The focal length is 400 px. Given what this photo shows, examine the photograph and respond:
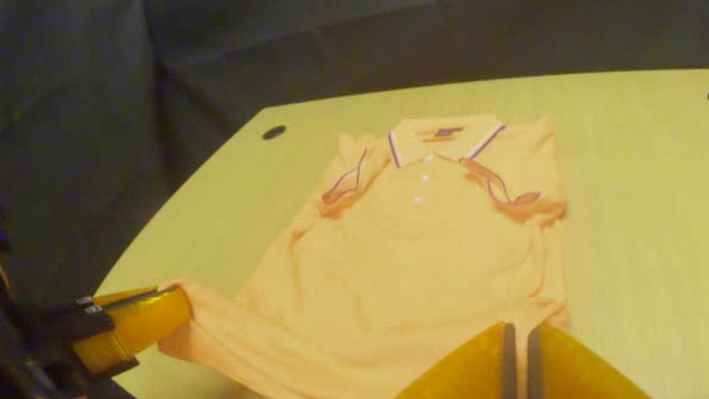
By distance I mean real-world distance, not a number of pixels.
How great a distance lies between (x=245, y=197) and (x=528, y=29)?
587mm

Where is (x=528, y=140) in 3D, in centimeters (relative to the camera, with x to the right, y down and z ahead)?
(21.8, -8.5, 45.9)

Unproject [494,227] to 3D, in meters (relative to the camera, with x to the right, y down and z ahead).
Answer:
(0.141, 0.035, 0.383)

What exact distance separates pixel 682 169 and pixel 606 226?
144 millimetres

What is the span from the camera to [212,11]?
85.6cm

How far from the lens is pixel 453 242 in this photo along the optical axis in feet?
1.277

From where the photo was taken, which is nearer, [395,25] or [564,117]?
[564,117]

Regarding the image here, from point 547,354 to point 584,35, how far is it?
0.686 meters

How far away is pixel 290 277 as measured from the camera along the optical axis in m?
0.423

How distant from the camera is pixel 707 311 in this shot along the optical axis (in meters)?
0.212

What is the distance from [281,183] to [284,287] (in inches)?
9.25

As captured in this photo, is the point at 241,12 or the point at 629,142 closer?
the point at 629,142

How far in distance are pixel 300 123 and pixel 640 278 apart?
66.6 cm

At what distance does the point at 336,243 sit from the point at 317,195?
10.8cm

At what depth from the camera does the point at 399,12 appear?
0.692m

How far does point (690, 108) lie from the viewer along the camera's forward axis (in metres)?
0.404

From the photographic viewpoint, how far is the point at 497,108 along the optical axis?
0.587 m

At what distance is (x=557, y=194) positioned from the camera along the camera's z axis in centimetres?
34.9

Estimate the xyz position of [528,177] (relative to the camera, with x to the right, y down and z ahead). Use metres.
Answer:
(0.192, -0.027, 0.407)

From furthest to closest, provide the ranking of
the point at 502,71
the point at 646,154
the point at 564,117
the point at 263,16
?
1. the point at 263,16
2. the point at 502,71
3. the point at 564,117
4. the point at 646,154

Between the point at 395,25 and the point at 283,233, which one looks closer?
the point at 283,233

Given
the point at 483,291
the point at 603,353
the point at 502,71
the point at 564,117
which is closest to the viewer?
the point at 603,353

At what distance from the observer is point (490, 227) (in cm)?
38.5
